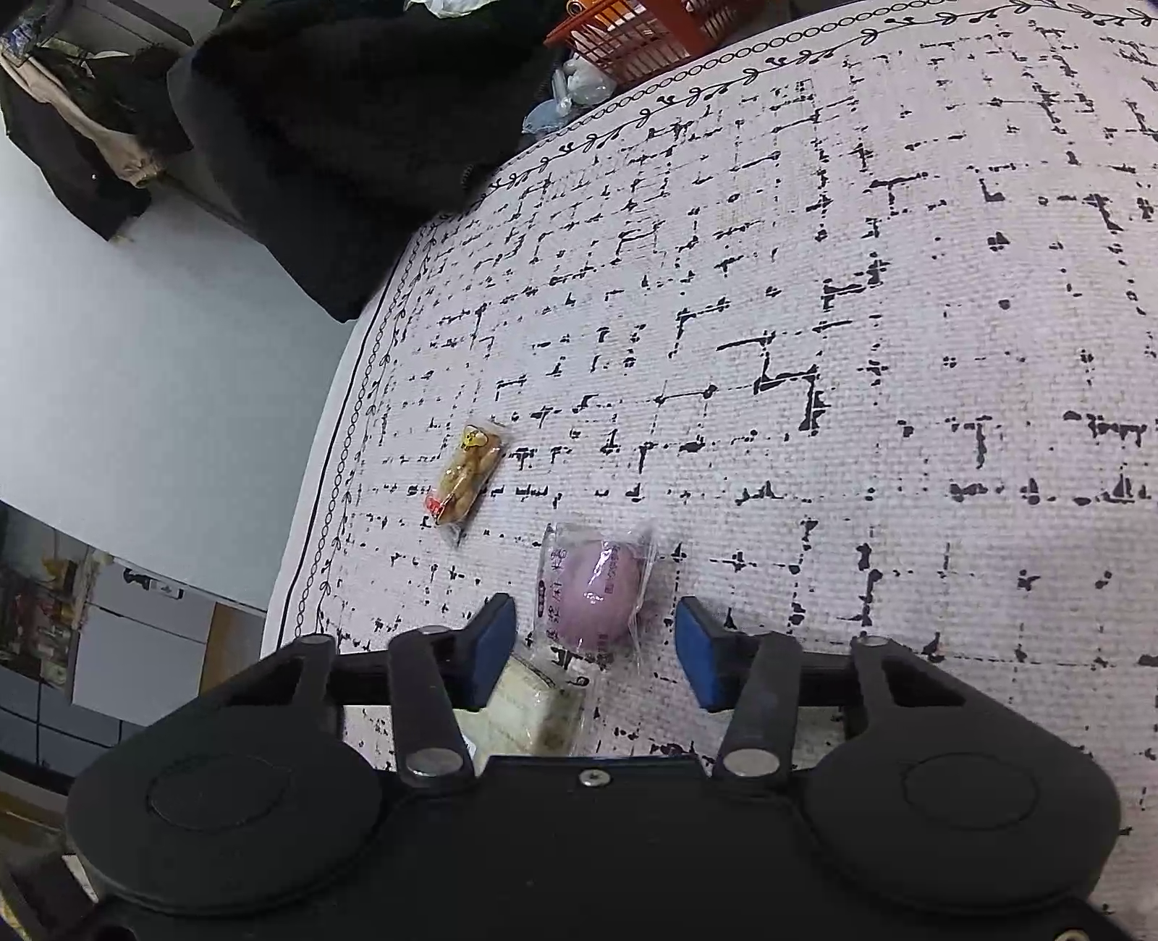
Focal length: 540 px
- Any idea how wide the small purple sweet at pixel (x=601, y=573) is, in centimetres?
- Just about 2.1 centimetres.
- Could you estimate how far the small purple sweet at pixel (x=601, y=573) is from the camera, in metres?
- Its depth is about 0.153 metres.
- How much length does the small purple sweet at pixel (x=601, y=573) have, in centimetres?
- 3.3 centimetres.
